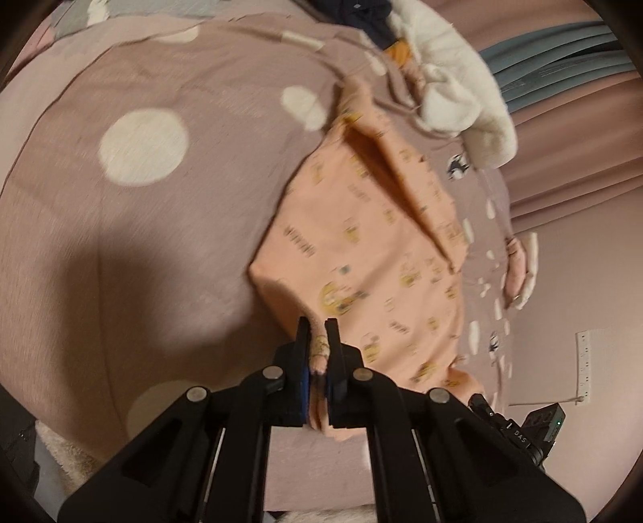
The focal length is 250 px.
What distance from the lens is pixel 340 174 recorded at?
0.229 m

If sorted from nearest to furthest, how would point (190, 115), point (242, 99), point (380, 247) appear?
point (190, 115), point (242, 99), point (380, 247)

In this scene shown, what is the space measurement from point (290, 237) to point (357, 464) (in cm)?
19.9

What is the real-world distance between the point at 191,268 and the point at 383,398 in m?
0.115

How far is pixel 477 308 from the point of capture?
447mm

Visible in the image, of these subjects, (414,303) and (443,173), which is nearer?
(414,303)

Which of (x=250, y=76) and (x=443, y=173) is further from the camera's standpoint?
(x=443, y=173)

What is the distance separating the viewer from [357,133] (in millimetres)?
244

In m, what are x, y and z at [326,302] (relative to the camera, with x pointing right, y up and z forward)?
(0.003, -0.028, 0.178)

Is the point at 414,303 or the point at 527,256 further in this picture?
the point at 527,256

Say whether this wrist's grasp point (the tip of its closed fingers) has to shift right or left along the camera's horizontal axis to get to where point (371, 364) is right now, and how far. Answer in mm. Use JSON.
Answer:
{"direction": "right", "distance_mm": 43}

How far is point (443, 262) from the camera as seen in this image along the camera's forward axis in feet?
1.126

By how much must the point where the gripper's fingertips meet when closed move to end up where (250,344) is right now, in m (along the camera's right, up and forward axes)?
(-0.042, -0.013, 0.006)

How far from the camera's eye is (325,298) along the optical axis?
178mm

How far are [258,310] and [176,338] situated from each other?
54 millimetres

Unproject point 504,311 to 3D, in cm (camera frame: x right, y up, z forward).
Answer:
(64.7, -16.8, 68.3)

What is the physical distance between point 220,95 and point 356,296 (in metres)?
0.206

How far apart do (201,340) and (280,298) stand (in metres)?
0.053

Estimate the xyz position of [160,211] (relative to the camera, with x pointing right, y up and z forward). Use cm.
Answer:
(-9.2, 3.0, 11.7)

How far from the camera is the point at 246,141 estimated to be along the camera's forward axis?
167mm

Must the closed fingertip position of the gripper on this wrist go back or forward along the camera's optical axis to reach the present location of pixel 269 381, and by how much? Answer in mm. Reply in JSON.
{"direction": "back", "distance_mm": 58}

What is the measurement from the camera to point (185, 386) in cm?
10.4

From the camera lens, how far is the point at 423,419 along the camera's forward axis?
0.208 ft

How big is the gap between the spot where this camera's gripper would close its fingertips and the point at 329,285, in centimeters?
5.6

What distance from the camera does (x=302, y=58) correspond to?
24.3cm

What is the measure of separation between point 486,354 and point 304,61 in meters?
0.663

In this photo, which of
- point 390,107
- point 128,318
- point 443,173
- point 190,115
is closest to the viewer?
point 128,318
